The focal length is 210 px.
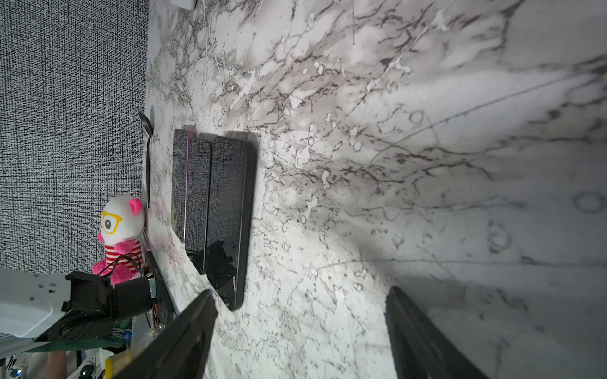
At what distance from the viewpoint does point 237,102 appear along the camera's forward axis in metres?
0.202

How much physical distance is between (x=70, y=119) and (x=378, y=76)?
721mm

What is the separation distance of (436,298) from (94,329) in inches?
18.81

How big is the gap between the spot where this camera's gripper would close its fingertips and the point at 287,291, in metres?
0.060

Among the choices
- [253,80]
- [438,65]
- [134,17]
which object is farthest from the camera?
[134,17]

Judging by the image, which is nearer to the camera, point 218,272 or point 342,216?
point 342,216

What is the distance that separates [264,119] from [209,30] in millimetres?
160

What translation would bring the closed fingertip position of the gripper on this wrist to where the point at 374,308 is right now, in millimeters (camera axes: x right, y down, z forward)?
(40, 8, 10)

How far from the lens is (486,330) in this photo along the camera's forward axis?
0.074 m

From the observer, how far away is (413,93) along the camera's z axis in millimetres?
91

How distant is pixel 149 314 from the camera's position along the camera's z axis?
43.9 cm

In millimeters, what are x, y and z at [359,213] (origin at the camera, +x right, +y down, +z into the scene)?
(33, 15, 109)

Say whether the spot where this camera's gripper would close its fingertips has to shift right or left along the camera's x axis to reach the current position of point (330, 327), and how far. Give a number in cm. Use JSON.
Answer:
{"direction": "right", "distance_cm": 2.1}

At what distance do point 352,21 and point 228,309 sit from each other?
0.810ft

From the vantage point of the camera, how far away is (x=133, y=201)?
0.496m

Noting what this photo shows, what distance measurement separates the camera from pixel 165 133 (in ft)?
1.294

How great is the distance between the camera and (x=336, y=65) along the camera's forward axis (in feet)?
0.394

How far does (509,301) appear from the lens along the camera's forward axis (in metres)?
0.070

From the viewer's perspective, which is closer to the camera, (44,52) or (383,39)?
(383,39)

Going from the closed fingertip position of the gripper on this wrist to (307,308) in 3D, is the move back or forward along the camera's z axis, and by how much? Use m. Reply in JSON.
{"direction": "forward", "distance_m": 0.041}

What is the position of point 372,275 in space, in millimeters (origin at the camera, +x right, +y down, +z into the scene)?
(38, 44, 105)

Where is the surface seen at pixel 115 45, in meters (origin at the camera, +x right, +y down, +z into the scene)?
(-0.455, -0.322, 0.538)

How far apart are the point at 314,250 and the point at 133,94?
688 millimetres

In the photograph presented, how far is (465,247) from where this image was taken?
0.079 m

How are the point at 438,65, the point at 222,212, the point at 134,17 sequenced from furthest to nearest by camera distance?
1. the point at 134,17
2. the point at 222,212
3. the point at 438,65

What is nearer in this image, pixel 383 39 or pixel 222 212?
pixel 383 39

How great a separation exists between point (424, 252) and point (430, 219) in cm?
1.3
